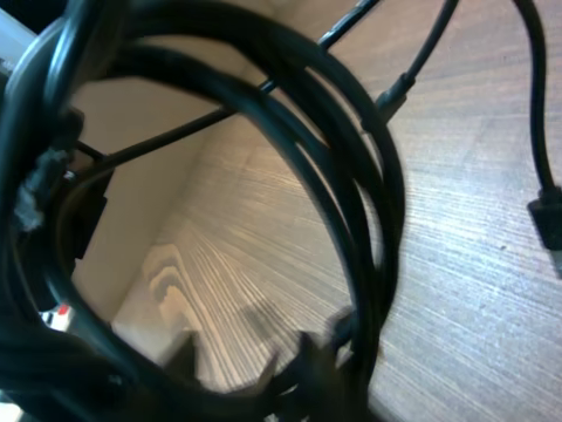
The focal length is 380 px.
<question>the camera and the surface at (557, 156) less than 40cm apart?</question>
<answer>yep</answer>
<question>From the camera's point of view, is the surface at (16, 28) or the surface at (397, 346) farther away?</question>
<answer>surface at (397, 346)</answer>
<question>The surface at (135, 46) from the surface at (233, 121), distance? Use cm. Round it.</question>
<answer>70</answer>
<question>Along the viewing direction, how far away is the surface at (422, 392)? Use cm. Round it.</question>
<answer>25</answer>
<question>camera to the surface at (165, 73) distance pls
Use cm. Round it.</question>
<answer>7</answer>
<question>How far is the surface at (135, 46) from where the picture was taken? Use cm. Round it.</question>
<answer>6</answer>
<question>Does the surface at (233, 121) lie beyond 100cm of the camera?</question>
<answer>nope</answer>
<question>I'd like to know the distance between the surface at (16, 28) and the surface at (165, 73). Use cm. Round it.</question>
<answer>9</answer>
